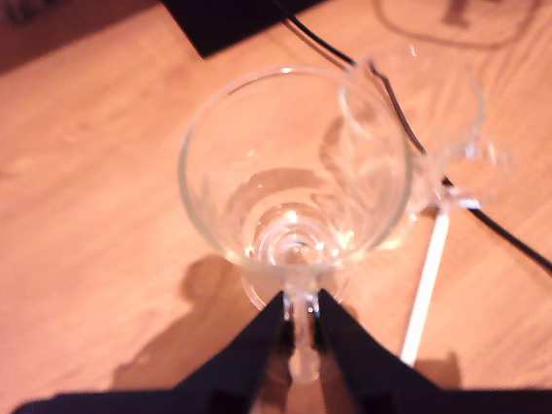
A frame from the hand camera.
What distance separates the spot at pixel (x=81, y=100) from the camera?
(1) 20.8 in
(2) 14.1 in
2
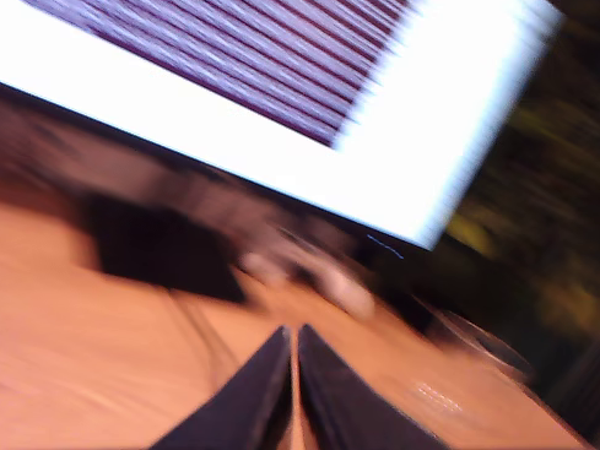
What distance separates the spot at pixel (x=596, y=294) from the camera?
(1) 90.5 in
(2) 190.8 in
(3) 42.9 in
3
